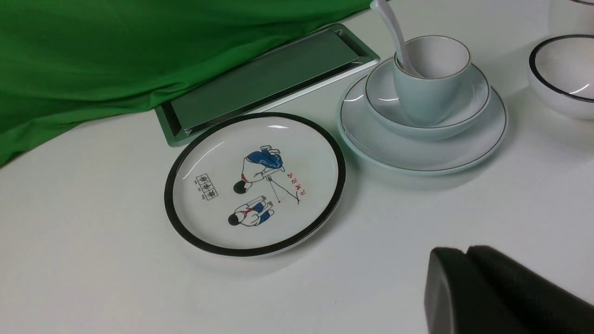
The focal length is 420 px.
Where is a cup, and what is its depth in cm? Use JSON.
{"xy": [438, 54], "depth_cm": 43.8}
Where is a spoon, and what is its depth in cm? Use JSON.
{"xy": [395, 28], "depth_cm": 40.0}
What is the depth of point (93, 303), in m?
0.394
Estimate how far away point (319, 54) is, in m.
0.587
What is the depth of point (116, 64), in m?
0.540
